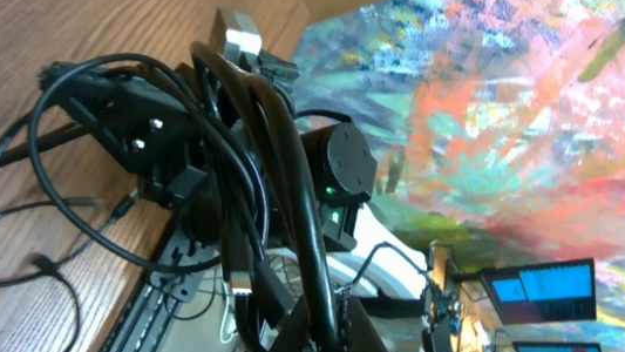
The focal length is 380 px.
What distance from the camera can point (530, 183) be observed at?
1.134 m

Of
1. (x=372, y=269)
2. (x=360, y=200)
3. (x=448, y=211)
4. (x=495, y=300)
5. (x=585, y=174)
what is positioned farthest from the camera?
(x=495, y=300)

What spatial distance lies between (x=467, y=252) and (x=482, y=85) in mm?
913

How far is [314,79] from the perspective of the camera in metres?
1.033

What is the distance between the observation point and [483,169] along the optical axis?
1137 millimetres

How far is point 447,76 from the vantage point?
0.907 meters

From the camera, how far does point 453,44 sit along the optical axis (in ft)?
2.735

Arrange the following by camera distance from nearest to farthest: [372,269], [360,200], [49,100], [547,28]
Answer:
1. [49,100]
2. [360,200]
3. [372,269]
4. [547,28]

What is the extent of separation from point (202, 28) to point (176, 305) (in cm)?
39.6

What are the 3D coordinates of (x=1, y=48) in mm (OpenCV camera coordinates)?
(-293, -120, 376)

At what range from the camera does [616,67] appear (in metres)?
0.767

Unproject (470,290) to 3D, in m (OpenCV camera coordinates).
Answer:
(0.715, 0.516, 1.672)

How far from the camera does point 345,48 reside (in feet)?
3.042

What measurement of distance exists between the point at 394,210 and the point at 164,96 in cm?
128.7

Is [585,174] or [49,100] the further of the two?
[585,174]

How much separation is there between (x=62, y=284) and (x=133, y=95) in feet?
0.851

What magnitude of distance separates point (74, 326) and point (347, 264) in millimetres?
303

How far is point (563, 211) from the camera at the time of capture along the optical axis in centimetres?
120.2

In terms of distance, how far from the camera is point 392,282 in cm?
49.0

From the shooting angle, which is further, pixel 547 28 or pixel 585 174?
pixel 585 174

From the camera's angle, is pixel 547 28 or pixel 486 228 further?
pixel 486 228

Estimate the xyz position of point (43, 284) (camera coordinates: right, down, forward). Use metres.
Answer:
(-0.261, 0.106, 0.384)

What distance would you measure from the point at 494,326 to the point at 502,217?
2.938ft
